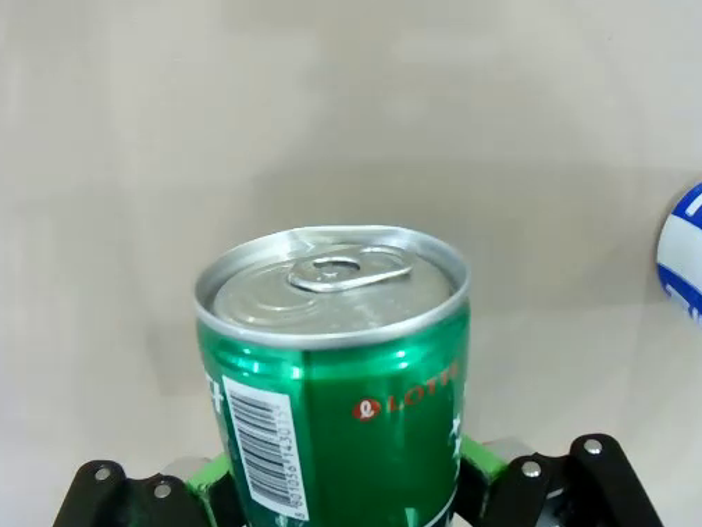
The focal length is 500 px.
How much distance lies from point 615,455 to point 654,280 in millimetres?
97

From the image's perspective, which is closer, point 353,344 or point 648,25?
point 353,344

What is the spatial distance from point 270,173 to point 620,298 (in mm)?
132

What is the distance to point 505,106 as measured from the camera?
13.9cm

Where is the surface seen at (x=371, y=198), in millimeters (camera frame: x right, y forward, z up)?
(6, 150, 20)

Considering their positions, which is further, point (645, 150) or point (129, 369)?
point (129, 369)

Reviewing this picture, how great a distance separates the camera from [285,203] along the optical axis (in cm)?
14.9

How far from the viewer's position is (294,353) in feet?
0.243

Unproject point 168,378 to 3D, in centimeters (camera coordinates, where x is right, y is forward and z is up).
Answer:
(-6.7, 17.4, -4.2)

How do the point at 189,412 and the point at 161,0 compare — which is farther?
the point at 189,412

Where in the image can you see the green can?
[332, 402]

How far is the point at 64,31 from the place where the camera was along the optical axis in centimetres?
12.3

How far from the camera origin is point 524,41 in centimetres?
13.1

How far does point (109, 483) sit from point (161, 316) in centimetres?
7.6

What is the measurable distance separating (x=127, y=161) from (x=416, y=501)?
0.406ft

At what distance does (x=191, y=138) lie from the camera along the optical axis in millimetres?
140

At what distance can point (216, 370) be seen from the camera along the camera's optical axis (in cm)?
8.2

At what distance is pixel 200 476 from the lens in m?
0.108
